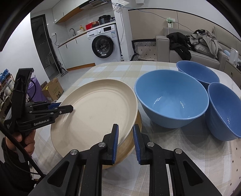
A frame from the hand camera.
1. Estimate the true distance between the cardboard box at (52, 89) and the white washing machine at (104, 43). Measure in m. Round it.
Roughly 1.22 m.
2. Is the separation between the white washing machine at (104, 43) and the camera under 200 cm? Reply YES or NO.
YES.
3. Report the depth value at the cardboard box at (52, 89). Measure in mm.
Roughly 1060 mm.
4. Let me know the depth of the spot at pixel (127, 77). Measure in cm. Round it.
Roughly 38 cm.
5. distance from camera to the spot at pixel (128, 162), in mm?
Roughly 157 mm.
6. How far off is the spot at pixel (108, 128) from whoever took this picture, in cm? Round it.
Roughly 19 cm.
